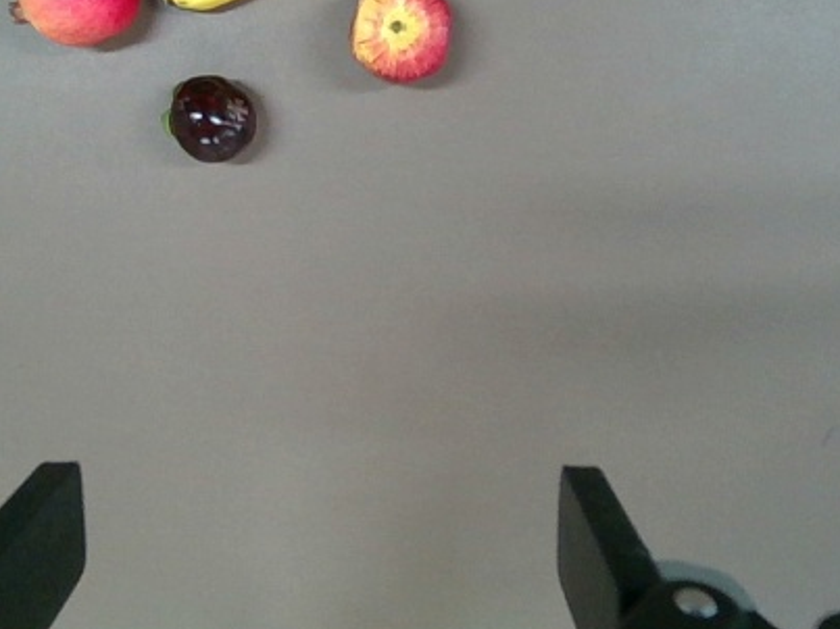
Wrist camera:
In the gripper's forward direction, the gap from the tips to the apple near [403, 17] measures 38 cm.
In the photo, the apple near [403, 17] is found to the right of the gripper.
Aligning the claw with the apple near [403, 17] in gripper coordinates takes 3 cm to the right and 15 cm up.
